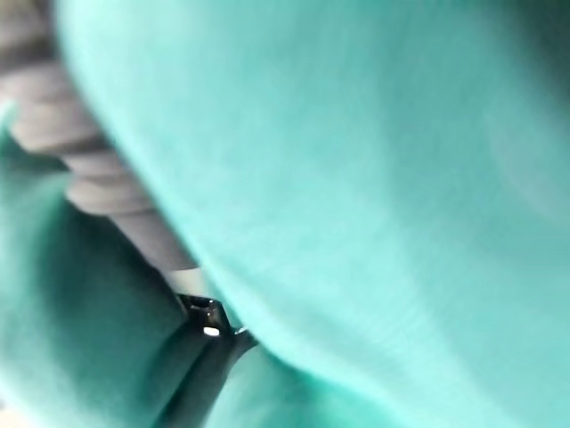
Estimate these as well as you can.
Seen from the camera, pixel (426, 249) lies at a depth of 3.5cm.
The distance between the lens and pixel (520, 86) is 3.2cm.
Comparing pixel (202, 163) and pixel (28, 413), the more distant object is pixel (28, 413).
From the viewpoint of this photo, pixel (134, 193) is 4.9cm away.
